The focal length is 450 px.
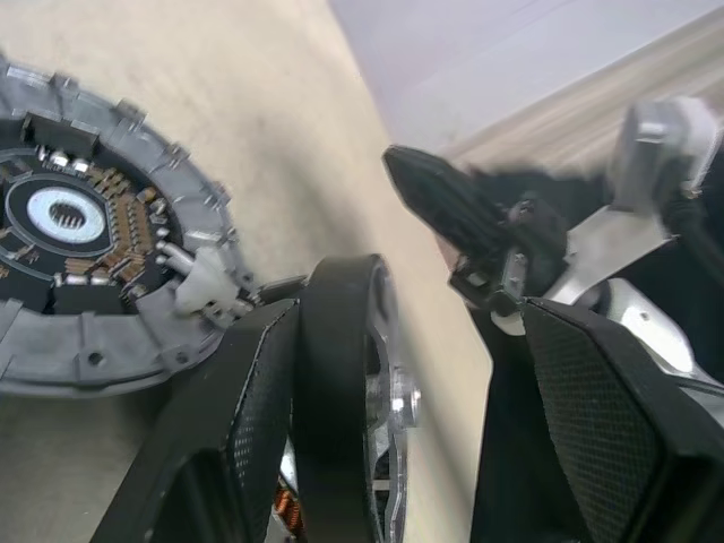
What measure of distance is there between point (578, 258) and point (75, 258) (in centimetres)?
21.4

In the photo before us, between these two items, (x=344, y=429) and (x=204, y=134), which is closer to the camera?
(x=344, y=429)

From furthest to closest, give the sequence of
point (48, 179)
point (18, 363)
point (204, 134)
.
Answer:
1. point (204, 134)
2. point (48, 179)
3. point (18, 363)

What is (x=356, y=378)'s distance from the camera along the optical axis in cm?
9.0

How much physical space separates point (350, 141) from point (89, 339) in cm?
32.9

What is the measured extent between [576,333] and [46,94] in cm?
13.6

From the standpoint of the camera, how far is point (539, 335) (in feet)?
0.31

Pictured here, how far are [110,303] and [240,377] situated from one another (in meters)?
0.05

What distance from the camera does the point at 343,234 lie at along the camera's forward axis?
298 mm

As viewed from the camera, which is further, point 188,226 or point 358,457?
point 188,226

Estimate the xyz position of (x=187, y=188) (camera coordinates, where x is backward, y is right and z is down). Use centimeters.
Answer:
(-14.1, -5.5, -2.7)

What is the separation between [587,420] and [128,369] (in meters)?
0.09

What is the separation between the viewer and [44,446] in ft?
0.31

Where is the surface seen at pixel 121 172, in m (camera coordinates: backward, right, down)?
(-0.127, -0.068, -0.029)

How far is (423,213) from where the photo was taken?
0.23 meters

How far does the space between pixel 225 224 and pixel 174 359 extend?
0.182 feet

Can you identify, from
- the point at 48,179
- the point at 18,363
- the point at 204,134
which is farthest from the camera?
the point at 204,134

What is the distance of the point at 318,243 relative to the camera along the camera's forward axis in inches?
10.28

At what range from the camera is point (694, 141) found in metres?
0.17

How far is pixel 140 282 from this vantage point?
11.3 centimetres

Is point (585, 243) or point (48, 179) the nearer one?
point (48, 179)

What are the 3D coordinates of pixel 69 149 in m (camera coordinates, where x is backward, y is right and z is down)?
(-0.117, -0.076, -0.033)

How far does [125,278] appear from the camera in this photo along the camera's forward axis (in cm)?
11.1
